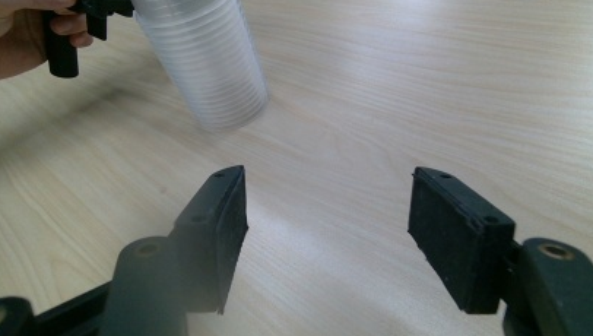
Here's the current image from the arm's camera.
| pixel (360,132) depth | 23.1cm |
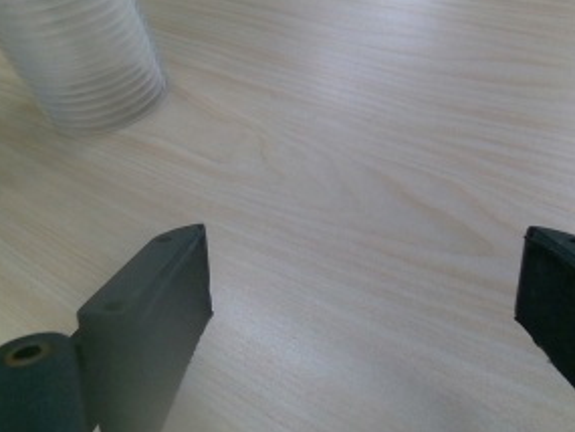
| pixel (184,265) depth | 8.6cm |
